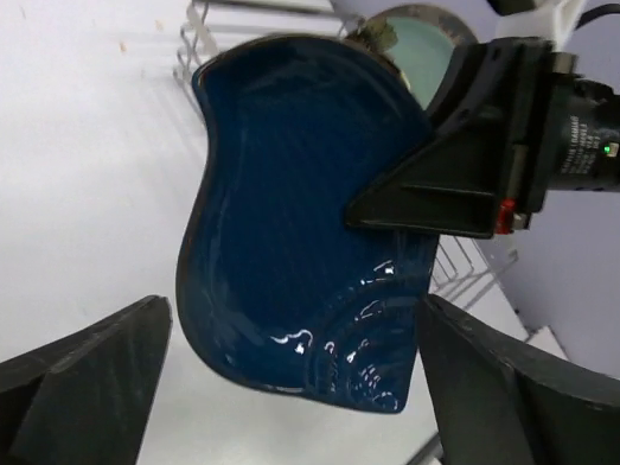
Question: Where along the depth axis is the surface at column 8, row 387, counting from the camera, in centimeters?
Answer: ~7.5 centimeters

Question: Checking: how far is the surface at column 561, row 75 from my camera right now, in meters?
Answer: ~0.225 meters

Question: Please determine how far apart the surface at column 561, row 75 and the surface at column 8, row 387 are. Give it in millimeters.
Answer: ~249 millimeters

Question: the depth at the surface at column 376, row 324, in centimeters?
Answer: ~25.4 centimeters

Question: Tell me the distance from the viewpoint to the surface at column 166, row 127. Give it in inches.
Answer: ~19.7 inches

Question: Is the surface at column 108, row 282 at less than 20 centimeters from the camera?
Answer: No

